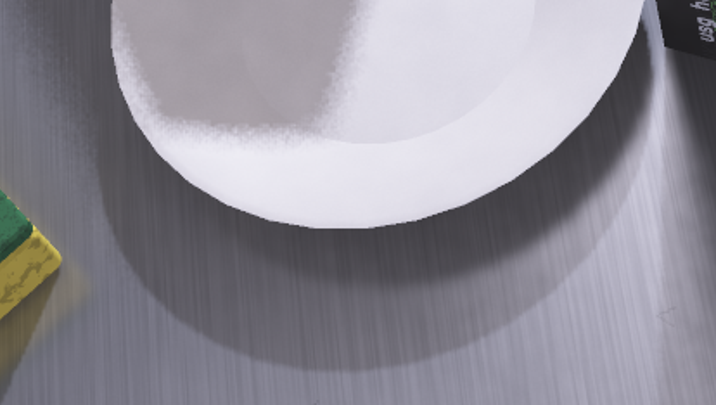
the spot at pixel x=504, y=298 depth - 20.6 inches
lens-to-spot at pixel x=493, y=37 distance - 21.9 inches
estimated depth of the spot at pixel x=459, y=289 - 20.8 inches
distance the spot at pixel x=493, y=37 to the spot at pixel x=459, y=289 - 3.1 inches
line length the spot at pixel x=704, y=108 to the spot at pixel x=504, y=298 - 3.2 inches
the spot at pixel x=455, y=321 distance to camera - 20.6 inches
the spot at pixel x=443, y=59 observed depth - 21.9 inches
